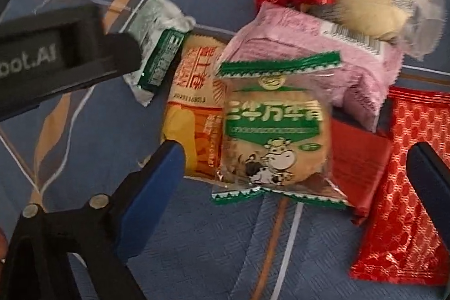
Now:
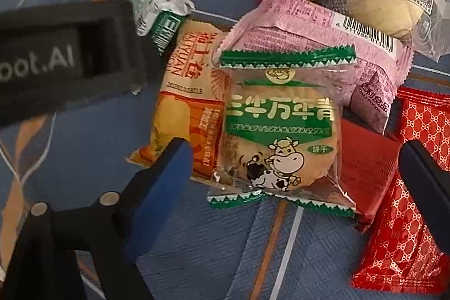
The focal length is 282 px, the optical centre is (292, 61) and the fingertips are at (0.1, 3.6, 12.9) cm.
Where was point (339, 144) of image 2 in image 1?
[329, 142]
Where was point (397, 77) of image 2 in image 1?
[387, 78]
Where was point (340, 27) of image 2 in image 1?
[327, 35]
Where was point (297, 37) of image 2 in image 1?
[288, 46]
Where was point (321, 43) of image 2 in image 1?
[310, 50]
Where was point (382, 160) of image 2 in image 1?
[372, 156]
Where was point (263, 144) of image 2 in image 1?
[259, 144]
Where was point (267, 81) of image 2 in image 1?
[260, 88]
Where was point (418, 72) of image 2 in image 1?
[408, 72]
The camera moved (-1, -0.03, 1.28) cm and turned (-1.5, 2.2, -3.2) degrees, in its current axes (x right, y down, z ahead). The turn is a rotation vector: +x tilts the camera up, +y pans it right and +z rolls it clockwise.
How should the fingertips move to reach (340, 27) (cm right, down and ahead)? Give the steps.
Match in image 1: (327, 35)
Lens distortion: small
Without the rotation = (327, 35) rotated by (1.5, -2.2, 3.2) degrees = (318, 29)
Shift in x = 318 − 340 = -22 px
Pixels from centre = 318 − 292 = 26 px
Depth = (focal length × move right − pixels from centre × move ahead) / shift = (282 × (-1) − 26 × 1.28) / (-22) = (-282 − 33.28) / (-22) = -315.28 / (-22) = 14.3 cm
Right of the camera = (x − centre x) × depth / focal length = (340 − 292) × 14.3 / 282 = 2.4 cm
Down from the camera = (y − centre y) × depth / focal length = (27 − 61) × 14.3 / 282 = -1.7 cm
Offset = (right, down, depth) − fingertips = (2.4, -1.7, 14.3) − (0.1, 3.6, 12.9) = (2.3, -5.3, 1.4) cm
Between the fingers? no
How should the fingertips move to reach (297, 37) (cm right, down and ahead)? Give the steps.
Match in image 1: (288, 46)
Lens distortion: small
Without the rotation = (288, 46) rotated by (1.5, -2.2, 3.2) degrees = (278, 38)
Shift in x = 278 − 297 = -19 px
Pixels from centre = 278 − 292 = -14 px
Depth = (focal length × move right − pixels from centre × move ahead) / shift = (282 × (-1) − (-14) × 1.28) / (-19) = (-282 − (-17.92)) / (-19) = -264.08 / (-19) = 13.9 cm
Right of the camera = (x − centre x) × depth / focal length = (297 − 292) × 13.9 / 282 = 0.2 cm
Down from the camera = (y − centre y) × depth / focal length = (37 − 61) × 13.9 / 282 = -1.2 cm
Offset = (right, down, depth) − fingertips = (0.2, -1.2, 13.9) − (0.1, 3.6, 12.9) = (0.1, -4.8, 1.0) cm
Between the fingers? no
